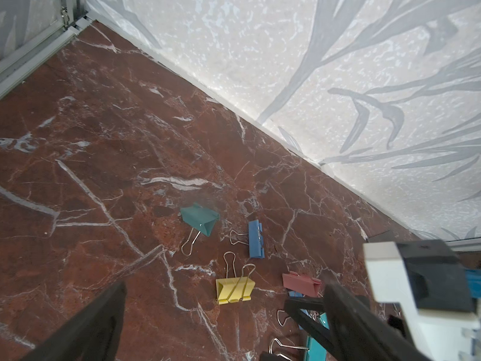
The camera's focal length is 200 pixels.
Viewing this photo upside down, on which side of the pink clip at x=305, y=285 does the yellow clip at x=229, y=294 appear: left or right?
Right.
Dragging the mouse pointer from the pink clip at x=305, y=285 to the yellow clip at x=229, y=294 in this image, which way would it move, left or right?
Left.
